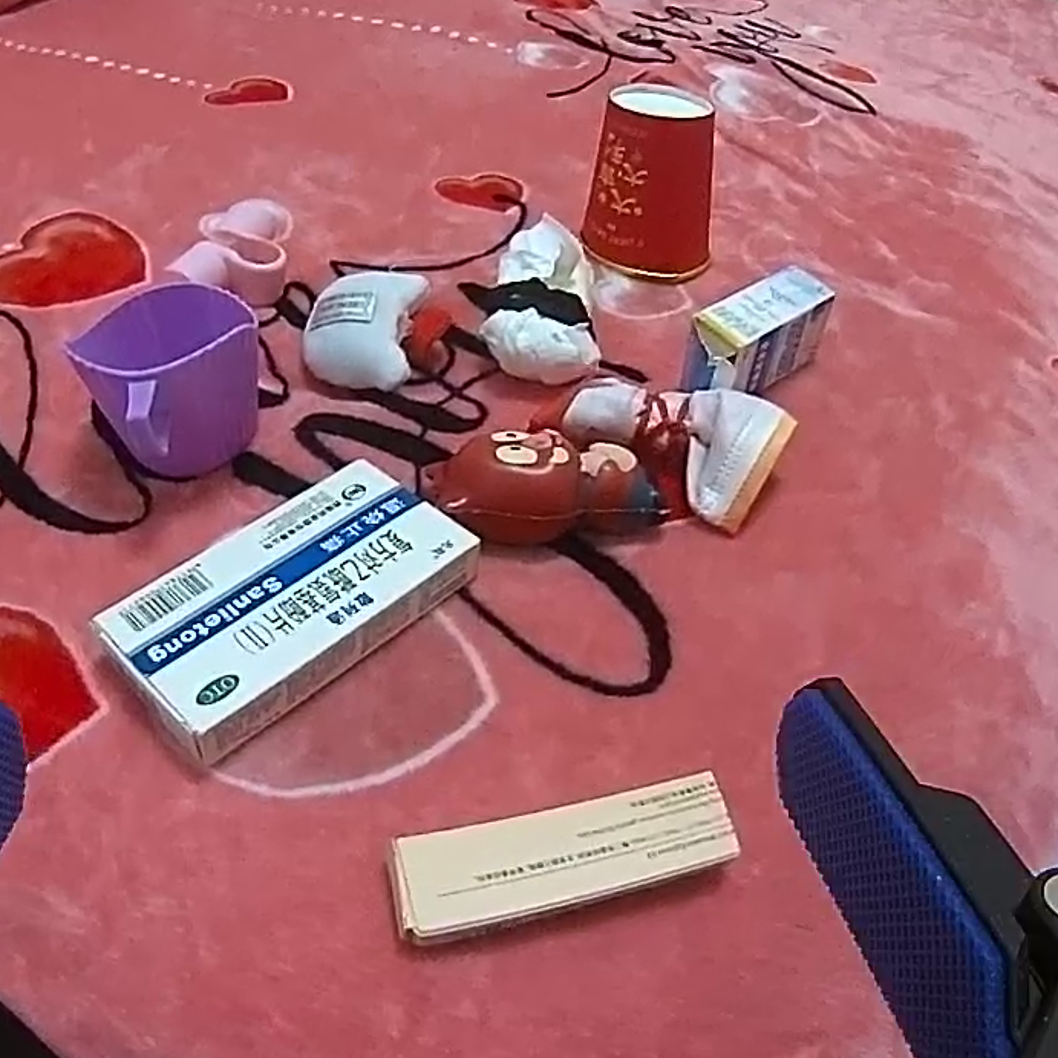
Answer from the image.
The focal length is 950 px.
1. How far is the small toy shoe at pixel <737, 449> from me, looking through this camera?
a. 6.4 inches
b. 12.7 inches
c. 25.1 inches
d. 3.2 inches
b
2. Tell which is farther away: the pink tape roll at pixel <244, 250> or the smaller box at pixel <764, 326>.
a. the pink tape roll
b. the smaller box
a
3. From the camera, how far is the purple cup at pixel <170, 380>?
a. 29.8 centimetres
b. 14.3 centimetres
a
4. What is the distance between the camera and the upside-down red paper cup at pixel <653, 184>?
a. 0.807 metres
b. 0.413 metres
b
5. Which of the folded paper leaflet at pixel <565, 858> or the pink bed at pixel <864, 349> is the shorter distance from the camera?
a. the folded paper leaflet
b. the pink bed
a
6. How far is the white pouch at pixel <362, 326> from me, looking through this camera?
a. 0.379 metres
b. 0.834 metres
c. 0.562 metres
a
